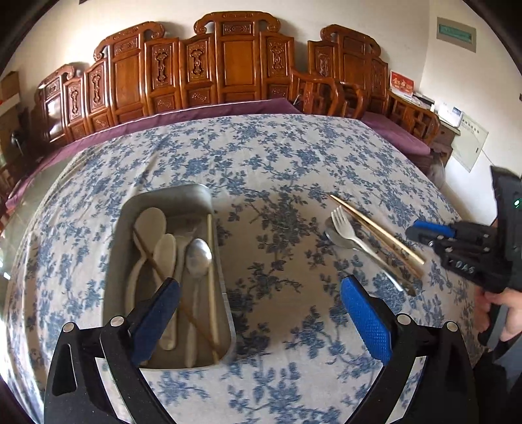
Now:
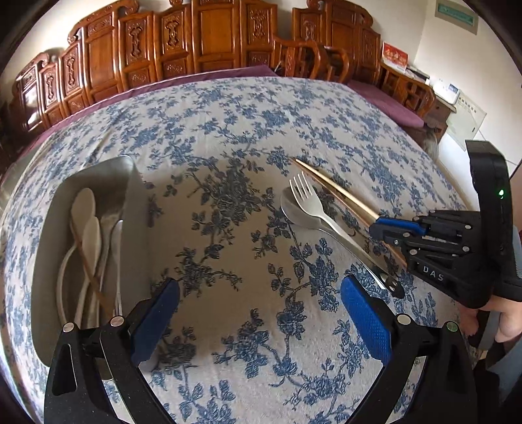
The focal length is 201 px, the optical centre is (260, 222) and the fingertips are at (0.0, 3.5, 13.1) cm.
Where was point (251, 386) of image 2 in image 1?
[313, 365]
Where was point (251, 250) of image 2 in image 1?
[306, 264]
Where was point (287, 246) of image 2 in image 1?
[331, 261]
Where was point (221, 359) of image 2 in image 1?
[290, 345]
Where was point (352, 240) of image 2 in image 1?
[377, 256]
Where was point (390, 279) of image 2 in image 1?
[405, 284]
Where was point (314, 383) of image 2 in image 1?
[357, 360]
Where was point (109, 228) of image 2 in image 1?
[184, 244]
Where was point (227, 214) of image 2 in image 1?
[285, 237]
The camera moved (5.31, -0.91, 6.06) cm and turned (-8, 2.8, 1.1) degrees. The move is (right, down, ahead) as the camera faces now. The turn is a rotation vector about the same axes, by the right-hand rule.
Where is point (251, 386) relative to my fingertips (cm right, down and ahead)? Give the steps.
Same point in image 1: (313, 365)
Lens distortion: too large to triangulate
Estimated depth ≈ 11.6 cm
Right of the camera ≈ -0.7 cm
Down from the camera ≈ 12.6 cm
From the fingertips = (right, down, depth) − fingertips = (-0.7, 12.6, 11.6) − (0.0, 3.5, 13.1) = (-0.7, 9.1, -1.5) cm
Between the fingers? no
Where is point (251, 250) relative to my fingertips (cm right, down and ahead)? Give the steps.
Same point in image 1: (306, 264)
Lens distortion: small
Without the rotation = (306, 264) rotated by (8, -2.8, -1.1) degrees = (296, 234)
Disparity in x = 296 − 251 = 45 px
Pixels from centre = 296 − 260 = 36 px
Depth = (focal length × move right − pixels from centre × move ahead) / disparity = (201 × 5.31 − 36 × 6.06) / 45 = (1067.31 − 218.16) / 45 = 849.15 / 45 = 18.9 cm
Right of the camera = (x − centre x) × depth / focal length = (251 − 260) × 18.9 / 201 = -0.8 cm
Down from the camera = (y − centre y) × depth / focal length = (250 − 222) × 18.9 / 201 = 2.6 cm
From the fingertips = (right, down, depth) − fingertips = (-0.8, 2.6, 18.9) − (0.0, 3.5, 13.1) = (-0.8, -0.9, 5.8) cm
Between the fingers? no
